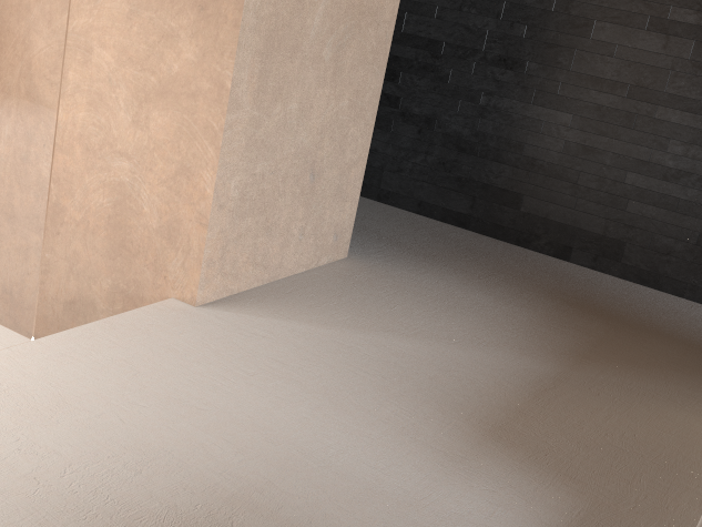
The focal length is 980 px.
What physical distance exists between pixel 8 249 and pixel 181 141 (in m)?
1.08

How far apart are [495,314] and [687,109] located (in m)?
1.96

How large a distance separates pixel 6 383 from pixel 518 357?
7.80 feet

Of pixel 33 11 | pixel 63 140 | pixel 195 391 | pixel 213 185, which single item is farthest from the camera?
pixel 63 140

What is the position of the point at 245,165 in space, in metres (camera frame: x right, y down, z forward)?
(-0.48, -0.45, 4.50)

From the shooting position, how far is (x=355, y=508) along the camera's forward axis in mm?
3139

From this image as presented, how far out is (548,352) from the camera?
16.0ft

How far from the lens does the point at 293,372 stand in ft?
13.2

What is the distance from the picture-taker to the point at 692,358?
5.21 m

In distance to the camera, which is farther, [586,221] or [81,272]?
[586,221]

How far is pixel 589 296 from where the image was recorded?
593cm

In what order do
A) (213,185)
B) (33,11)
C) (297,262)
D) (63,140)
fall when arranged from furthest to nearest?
1. (297,262)
2. (63,140)
3. (213,185)
4. (33,11)

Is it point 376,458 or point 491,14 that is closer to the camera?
point 376,458

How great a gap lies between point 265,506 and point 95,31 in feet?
8.29

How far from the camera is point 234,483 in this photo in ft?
10.3

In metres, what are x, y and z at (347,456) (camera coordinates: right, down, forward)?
(-0.01, 0.68, 3.45)

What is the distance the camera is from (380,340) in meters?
4.58

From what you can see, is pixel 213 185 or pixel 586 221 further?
pixel 586 221

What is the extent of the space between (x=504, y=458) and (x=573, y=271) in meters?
2.95

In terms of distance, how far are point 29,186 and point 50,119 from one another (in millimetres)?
259

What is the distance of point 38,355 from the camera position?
12.2ft

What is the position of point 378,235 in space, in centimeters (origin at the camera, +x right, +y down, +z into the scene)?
(18, -18, 630)

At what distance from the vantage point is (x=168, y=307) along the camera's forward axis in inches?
174
